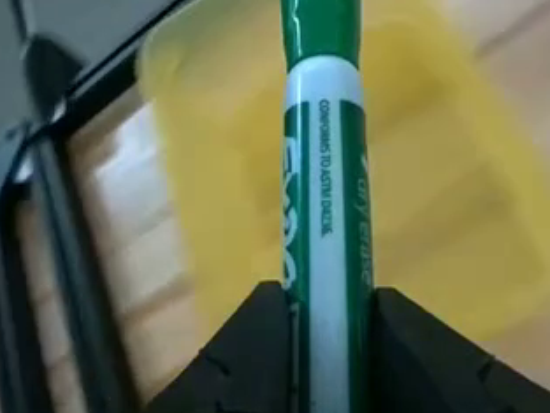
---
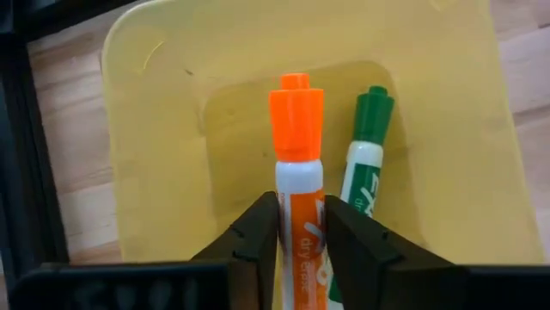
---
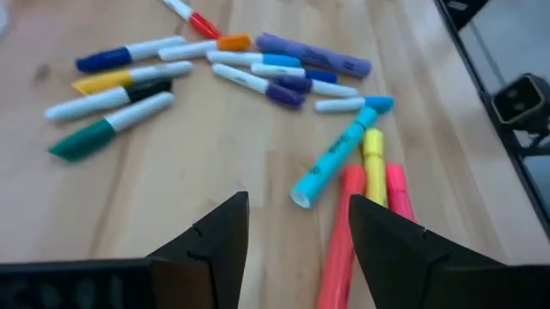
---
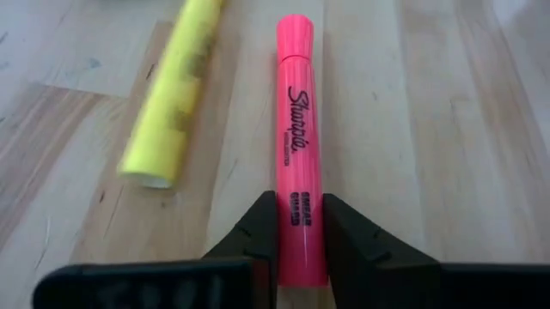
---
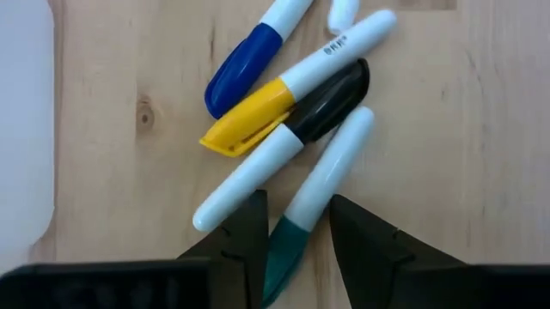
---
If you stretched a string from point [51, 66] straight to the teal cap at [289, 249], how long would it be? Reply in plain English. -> The direct distance between point [51, 66] and the teal cap at [289, 249] works out to 116 mm.
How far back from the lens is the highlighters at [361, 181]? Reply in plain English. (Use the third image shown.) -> The photo places the highlighters at [361, 181] at a depth of 210 mm.
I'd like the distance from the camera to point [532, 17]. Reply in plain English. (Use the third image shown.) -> The depth of point [532, 17] is 2804 mm.
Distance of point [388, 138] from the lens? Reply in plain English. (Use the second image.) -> The camera is separated from point [388, 138] by 143 mm.
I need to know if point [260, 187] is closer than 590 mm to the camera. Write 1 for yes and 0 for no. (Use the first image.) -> 1
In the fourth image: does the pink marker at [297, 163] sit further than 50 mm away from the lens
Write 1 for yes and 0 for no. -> 1
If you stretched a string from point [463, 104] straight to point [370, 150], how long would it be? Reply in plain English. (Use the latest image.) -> Between point [463, 104] and point [370, 150], the distance is 39 mm.
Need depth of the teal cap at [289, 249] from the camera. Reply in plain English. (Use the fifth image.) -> In camera coordinates, the teal cap at [289, 249] has a depth of 94 mm.
